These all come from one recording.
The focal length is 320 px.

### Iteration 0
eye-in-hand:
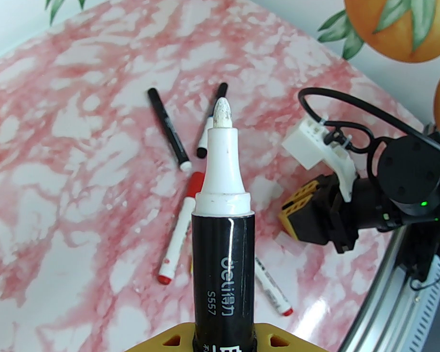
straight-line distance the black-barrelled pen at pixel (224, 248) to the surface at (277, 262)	332 mm
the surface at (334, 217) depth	305 mm
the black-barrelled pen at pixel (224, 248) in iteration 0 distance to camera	68 mm
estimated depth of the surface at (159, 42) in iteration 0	536 mm

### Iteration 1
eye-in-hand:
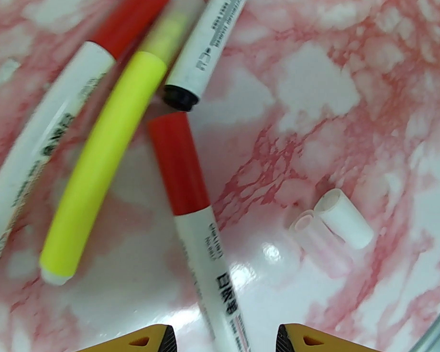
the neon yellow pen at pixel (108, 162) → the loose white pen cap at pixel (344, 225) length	107 mm
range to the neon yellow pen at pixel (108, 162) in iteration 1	116 mm

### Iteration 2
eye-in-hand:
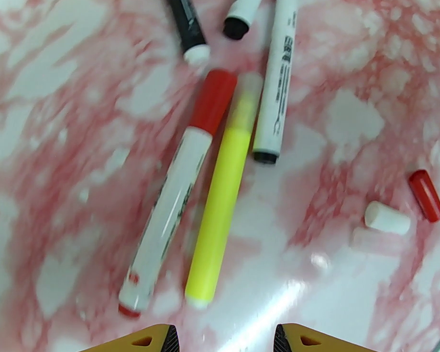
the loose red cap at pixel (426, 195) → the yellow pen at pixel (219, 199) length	148 mm

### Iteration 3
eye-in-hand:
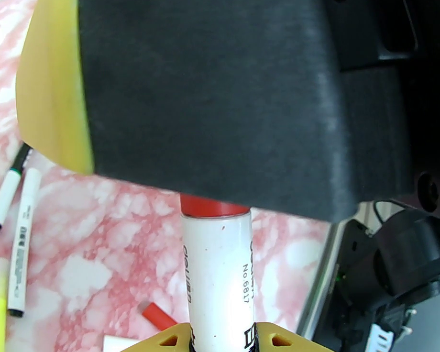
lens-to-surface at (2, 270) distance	216 mm
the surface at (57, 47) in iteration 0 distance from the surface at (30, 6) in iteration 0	115 mm
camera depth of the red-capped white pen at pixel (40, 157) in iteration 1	107 mm
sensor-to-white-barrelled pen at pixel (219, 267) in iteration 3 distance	72 mm
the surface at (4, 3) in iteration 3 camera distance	429 mm
